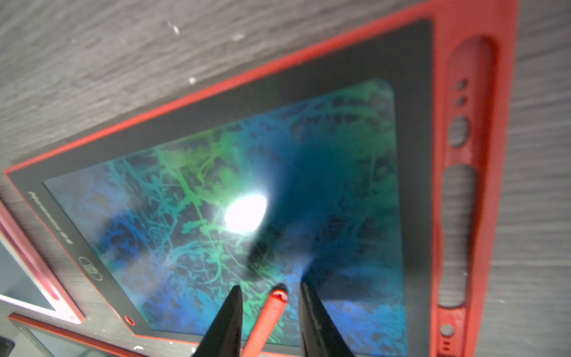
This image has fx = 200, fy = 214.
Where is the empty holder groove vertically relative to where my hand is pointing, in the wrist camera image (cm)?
up by 4.3
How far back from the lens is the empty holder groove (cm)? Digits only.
6.7
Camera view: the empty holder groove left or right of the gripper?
right
